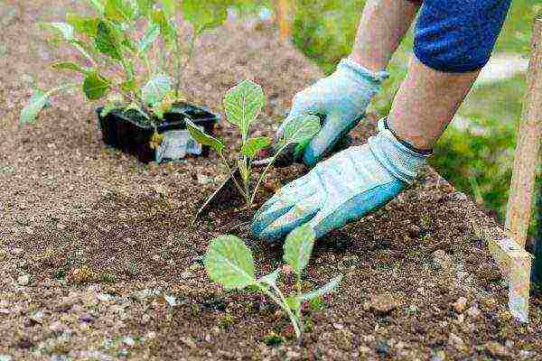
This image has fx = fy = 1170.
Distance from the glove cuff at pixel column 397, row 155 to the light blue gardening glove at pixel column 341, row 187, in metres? approximately 0.07 m
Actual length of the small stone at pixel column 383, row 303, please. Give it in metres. approximately 0.03 m
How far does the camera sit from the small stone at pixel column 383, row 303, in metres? approximately 1.17 m
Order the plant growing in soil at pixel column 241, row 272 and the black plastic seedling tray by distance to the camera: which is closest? the plant growing in soil
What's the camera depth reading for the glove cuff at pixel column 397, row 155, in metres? approximately 1.24 m
